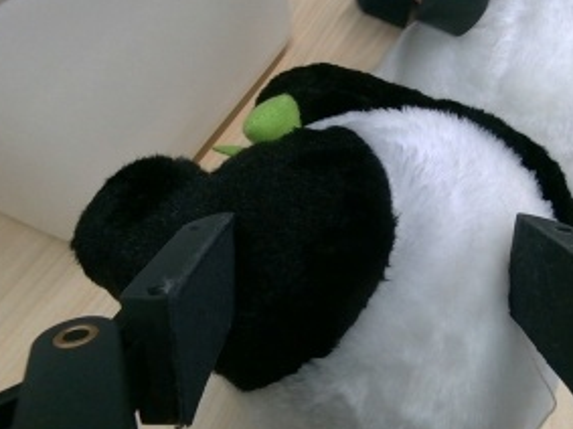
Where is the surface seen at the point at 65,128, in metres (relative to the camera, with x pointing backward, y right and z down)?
(-0.214, -0.101, -0.040)

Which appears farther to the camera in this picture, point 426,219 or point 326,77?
point 326,77

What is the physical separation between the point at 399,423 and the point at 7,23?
0.19 meters

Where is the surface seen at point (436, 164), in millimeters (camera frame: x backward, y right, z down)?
(-98, 35, -11)

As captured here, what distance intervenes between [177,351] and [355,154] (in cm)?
5.3

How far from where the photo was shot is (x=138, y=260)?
9.9 cm

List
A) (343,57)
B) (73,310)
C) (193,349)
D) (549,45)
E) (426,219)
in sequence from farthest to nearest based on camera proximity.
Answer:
(343,57) → (73,310) → (549,45) → (426,219) → (193,349)

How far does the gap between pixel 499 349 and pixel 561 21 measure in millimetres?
113

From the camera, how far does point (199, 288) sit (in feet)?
0.25

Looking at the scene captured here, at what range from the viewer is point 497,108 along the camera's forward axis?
0.14 m

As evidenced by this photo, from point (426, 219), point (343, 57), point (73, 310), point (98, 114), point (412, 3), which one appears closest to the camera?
point (426, 219)

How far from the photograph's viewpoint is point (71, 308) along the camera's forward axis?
0.26 m

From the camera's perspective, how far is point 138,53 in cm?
23.2

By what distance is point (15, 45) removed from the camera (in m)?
0.18

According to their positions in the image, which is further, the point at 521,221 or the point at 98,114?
the point at 98,114

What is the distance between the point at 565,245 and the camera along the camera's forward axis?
76 millimetres

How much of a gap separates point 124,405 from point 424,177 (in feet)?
0.24

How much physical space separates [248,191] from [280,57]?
28.0 cm

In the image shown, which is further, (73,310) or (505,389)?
(73,310)

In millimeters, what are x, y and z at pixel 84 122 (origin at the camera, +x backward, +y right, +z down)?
(-220, -95, -44)

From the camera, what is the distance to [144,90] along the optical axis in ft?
0.80

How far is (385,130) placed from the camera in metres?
0.12
